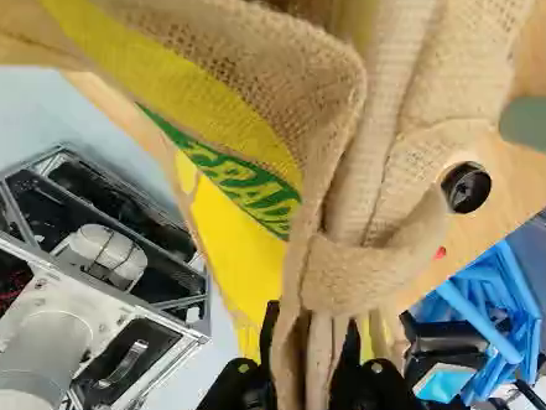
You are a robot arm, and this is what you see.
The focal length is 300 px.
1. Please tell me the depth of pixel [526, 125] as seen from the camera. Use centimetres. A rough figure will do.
roughly 40 centimetres
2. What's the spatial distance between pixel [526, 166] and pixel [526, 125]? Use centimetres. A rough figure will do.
roughly 13 centimetres
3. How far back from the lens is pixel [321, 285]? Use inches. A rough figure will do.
roughly 4 inches
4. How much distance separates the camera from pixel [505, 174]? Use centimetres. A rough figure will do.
roughly 49 centimetres
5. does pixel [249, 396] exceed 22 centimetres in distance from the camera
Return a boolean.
false
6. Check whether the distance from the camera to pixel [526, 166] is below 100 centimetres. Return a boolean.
true
